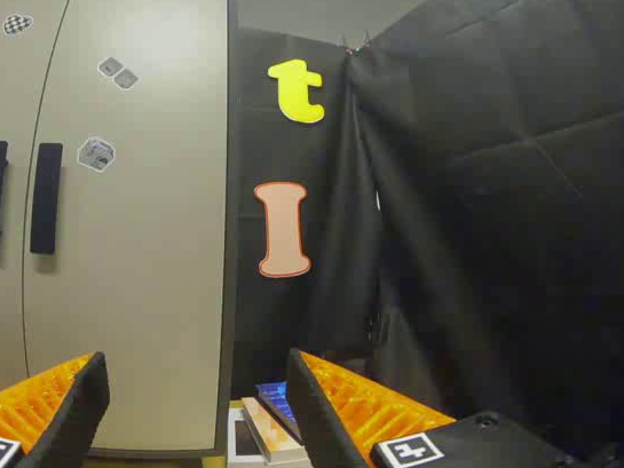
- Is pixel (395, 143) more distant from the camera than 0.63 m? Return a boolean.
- true
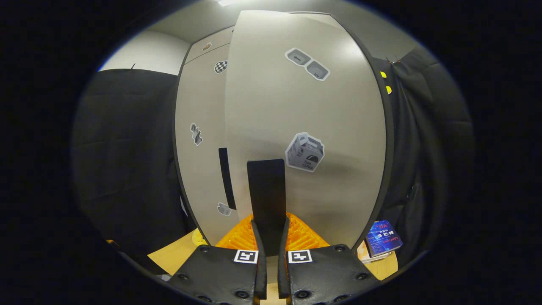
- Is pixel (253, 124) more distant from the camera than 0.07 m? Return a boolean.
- true
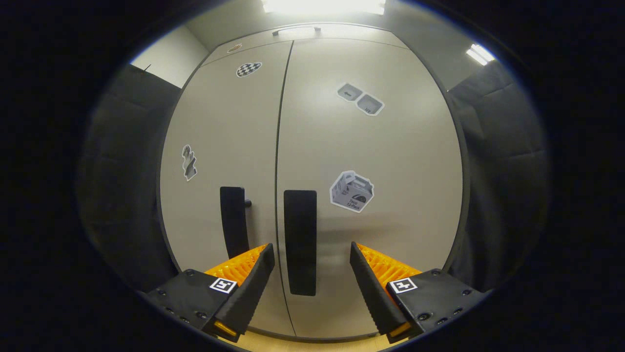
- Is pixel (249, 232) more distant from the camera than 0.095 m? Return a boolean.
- true
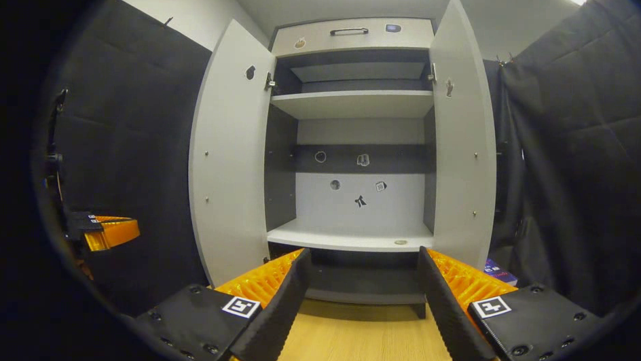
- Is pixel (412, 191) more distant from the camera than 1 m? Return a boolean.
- false
